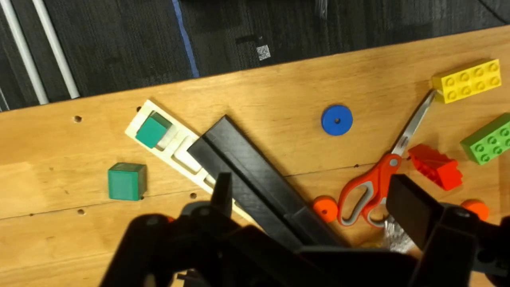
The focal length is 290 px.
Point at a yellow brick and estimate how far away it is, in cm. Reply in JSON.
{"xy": [466, 81], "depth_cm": 33.6}
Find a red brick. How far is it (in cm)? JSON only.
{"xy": [436, 165], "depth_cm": 32.9}
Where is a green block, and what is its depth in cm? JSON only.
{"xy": [152, 131], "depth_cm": 34.0}
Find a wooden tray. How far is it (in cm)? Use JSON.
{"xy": [175, 139], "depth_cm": 36.9}
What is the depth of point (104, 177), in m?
0.398
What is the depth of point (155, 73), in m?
1.262
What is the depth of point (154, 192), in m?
0.403
